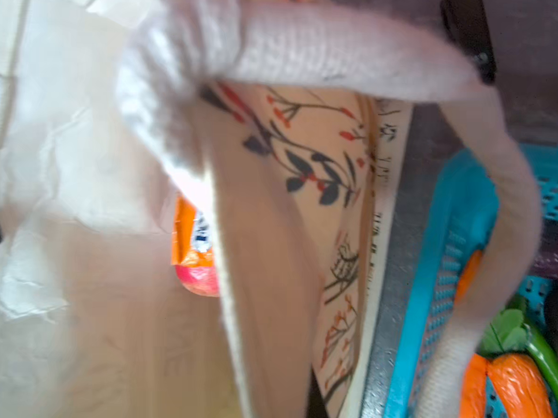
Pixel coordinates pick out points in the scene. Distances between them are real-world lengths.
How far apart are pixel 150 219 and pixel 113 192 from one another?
3.8cm

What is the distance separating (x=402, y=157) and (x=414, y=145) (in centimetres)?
1.7

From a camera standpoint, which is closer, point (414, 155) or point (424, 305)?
point (424, 305)

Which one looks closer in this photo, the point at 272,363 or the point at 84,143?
the point at 272,363

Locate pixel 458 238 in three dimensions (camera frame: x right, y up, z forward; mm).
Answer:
(144, -21, 254)

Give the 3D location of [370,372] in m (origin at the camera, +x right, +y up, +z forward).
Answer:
(0.090, -0.149, 0.321)

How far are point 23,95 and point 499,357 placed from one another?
0.370 metres

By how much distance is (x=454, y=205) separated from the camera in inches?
8.70

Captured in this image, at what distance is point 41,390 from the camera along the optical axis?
20.1 centimetres

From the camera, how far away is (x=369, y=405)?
0.320 metres

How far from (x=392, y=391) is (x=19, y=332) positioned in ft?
0.784

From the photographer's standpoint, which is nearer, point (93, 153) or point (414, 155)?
point (93, 153)

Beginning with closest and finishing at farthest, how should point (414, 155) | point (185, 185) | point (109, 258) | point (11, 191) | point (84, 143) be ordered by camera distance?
point (185, 185)
point (11, 191)
point (84, 143)
point (109, 258)
point (414, 155)

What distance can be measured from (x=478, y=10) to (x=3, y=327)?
0.430 meters

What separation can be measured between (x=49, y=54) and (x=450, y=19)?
329 millimetres

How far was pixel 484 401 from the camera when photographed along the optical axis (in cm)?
26.2

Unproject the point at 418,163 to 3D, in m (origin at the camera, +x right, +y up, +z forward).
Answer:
(0.143, 0.045, 0.320)

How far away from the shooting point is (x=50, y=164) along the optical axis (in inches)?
7.87

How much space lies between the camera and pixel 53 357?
0.208 m

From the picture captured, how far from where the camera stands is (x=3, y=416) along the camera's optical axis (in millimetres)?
191

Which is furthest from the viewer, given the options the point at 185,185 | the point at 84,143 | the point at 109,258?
the point at 109,258

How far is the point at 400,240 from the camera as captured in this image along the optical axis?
0.319 meters

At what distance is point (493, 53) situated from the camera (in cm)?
27.6
